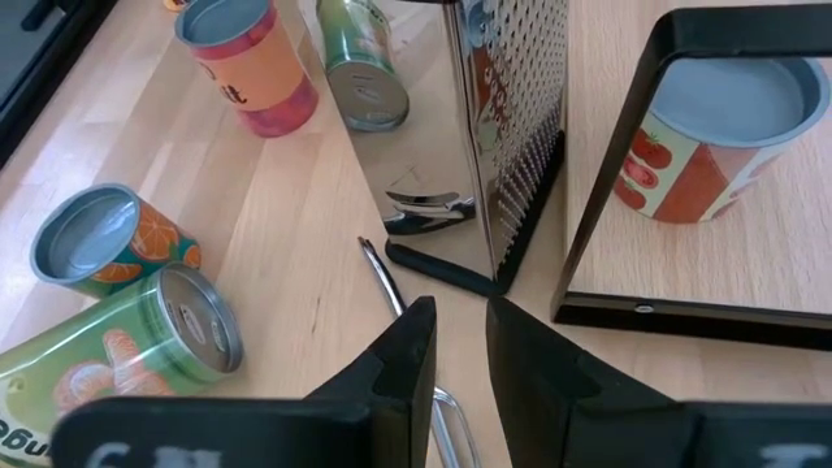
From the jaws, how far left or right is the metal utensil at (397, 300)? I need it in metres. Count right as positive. -0.023
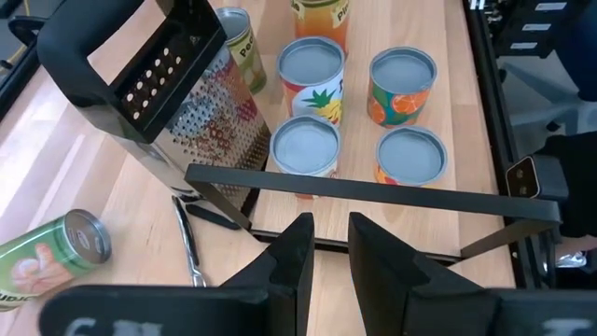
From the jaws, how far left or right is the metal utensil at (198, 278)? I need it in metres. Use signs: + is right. -0.120
